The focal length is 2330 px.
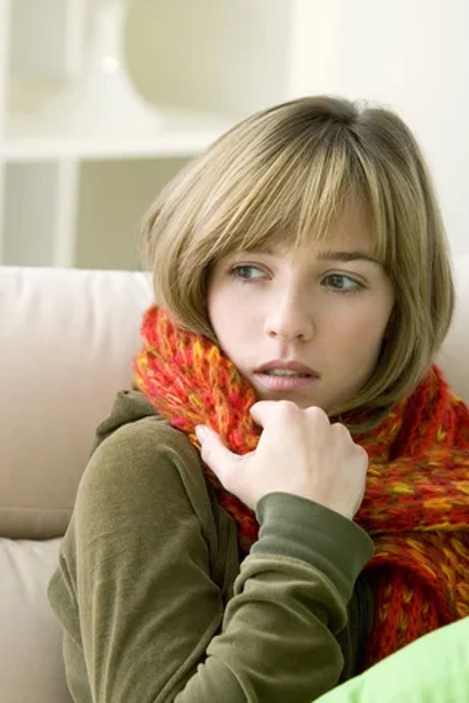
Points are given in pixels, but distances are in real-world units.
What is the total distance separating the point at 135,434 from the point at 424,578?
286 millimetres

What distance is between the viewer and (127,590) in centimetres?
185

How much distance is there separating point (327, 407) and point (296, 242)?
201 mm

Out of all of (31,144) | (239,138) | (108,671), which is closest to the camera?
(108,671)

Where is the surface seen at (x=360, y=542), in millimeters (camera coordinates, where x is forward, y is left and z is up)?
(1895, -103, -155)

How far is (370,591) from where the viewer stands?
208 cm

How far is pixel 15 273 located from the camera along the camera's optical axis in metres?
2.58

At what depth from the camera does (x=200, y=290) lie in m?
2.16

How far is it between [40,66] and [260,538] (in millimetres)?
3201

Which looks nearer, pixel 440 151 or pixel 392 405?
pixel 392 405

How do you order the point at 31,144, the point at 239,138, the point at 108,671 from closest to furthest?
the point at 108,671, the point at 239,138, the point at 31,144

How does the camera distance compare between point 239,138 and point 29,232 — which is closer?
point 239,138

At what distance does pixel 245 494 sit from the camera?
196cm

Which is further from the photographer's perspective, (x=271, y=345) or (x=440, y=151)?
(x=440, y=151)

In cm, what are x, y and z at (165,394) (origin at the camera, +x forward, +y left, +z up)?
(211, 6, -4)

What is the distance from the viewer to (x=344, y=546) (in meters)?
1.87

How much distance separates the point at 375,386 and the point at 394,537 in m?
0.18

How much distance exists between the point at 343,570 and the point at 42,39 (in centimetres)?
324

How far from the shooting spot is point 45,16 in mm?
4926

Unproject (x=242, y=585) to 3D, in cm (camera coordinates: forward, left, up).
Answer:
(187, -1, -19)

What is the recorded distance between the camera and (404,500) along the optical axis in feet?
6.85

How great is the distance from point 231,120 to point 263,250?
9.65 ft

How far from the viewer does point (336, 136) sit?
2142 mm
